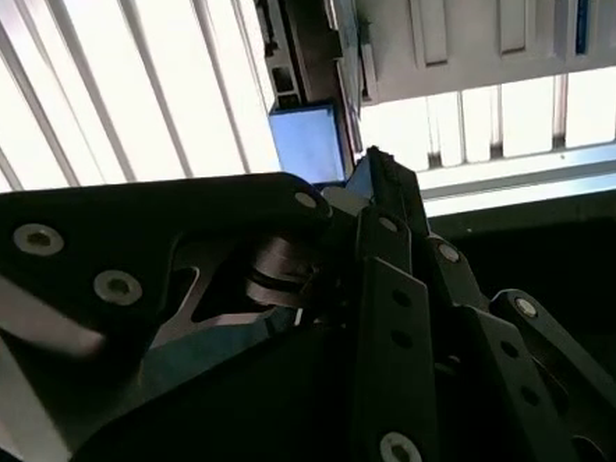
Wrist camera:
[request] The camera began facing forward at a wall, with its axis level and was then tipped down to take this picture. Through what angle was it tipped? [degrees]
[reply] 55°
